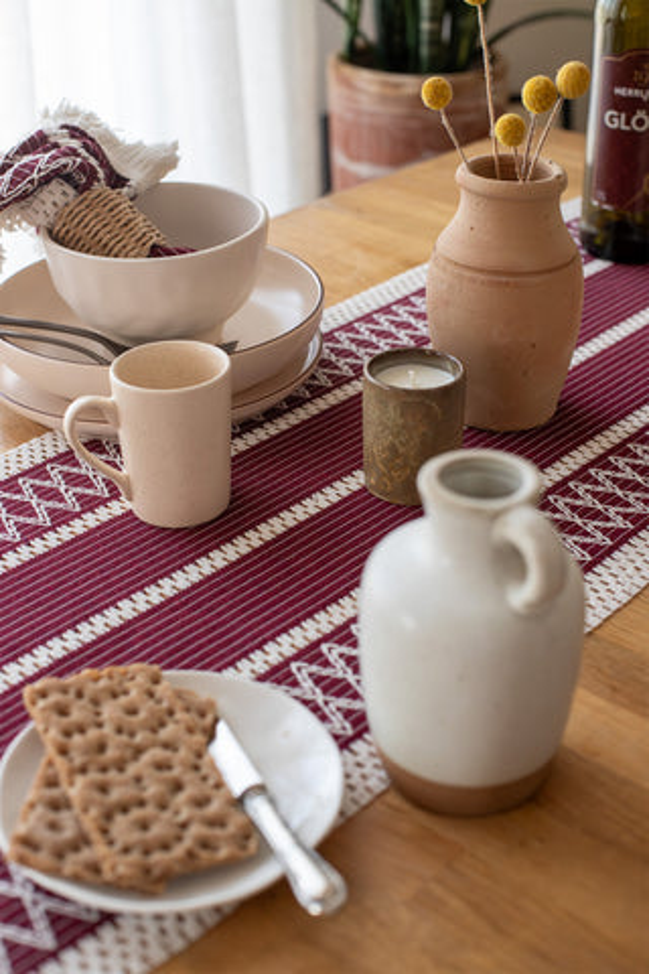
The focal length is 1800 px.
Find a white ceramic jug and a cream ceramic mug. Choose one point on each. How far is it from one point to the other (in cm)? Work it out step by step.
White ceramic jug: at (469, 638), depth ≈ 81.5 cm
Cream ceramic mug: at (167, 431), depth ≈ 105.9 cm
Offset in the image plane ≈ 18.8 cm
Depth offset = 105.9 − 81.5 = 24.4 cm
Total distance = √(offset in the image plane² + depth offset²) = √(18.8² + 24.4²) = 30.8 cm
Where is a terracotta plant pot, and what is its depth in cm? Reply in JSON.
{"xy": [508, 293], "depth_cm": 114.3}
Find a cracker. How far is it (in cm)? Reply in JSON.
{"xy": [138, 774], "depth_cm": 85.6}
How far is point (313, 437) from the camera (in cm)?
120.8
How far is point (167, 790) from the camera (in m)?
0.852
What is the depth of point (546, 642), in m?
0.823
